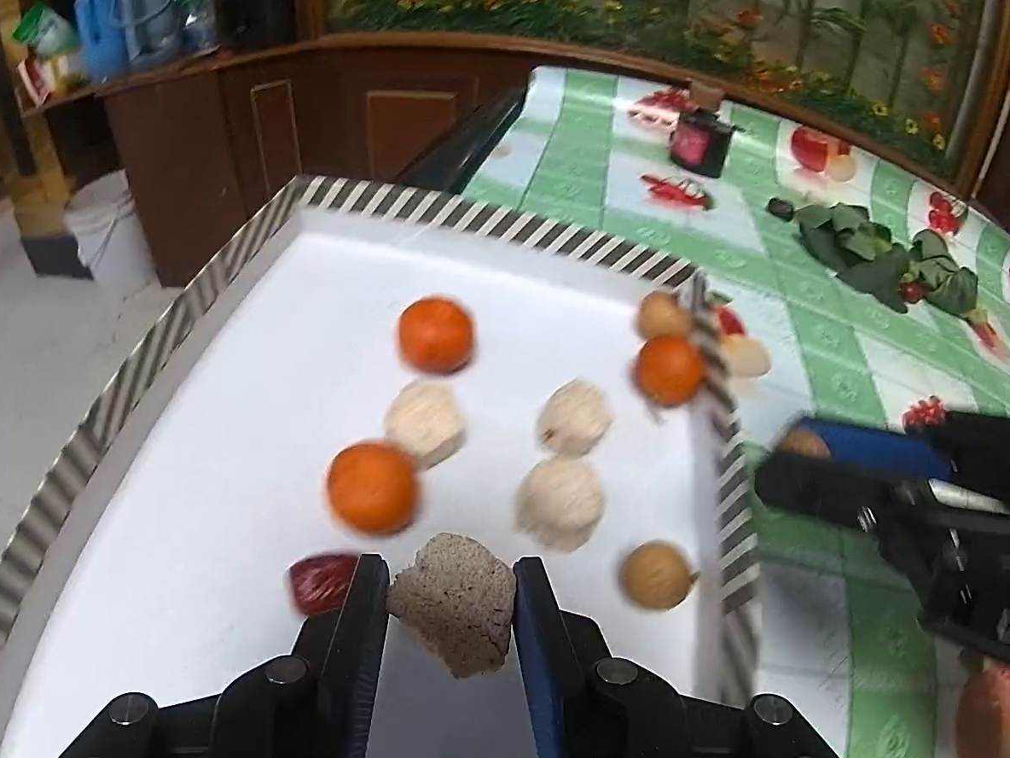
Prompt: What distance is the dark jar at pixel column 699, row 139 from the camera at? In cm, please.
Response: about 38.9 centimeters

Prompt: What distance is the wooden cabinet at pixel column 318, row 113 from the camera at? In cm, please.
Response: about 114.7 centimeters

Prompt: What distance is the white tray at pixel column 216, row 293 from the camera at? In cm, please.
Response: about 21.0 centimeters

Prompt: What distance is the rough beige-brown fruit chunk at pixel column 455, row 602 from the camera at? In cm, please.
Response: about 11.3 centimeters

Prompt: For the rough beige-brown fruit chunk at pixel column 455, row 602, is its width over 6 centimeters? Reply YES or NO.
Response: NO

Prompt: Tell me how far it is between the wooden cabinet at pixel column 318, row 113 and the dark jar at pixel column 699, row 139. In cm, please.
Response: about 111.6 centimeters

